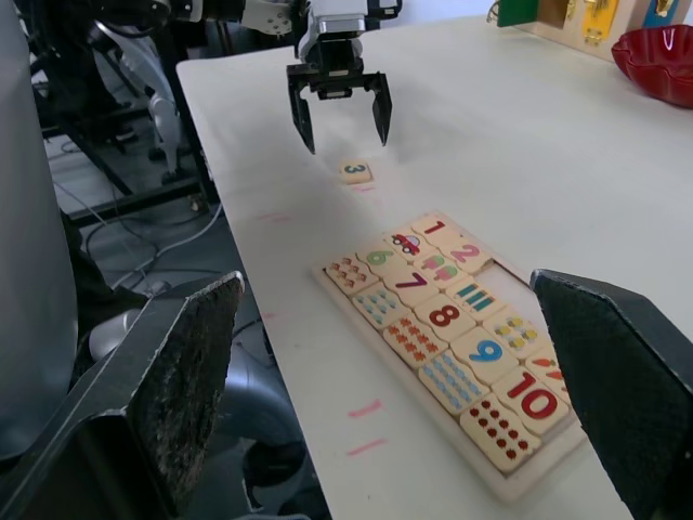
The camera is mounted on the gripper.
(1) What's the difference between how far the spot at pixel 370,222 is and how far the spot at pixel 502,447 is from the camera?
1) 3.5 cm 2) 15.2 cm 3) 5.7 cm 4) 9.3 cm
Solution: 2) 15.2 cm
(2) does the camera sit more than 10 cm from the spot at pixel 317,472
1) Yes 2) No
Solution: 1) Yes
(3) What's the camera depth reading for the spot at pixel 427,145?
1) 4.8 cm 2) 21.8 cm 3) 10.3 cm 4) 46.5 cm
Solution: 4) 46.5 cm
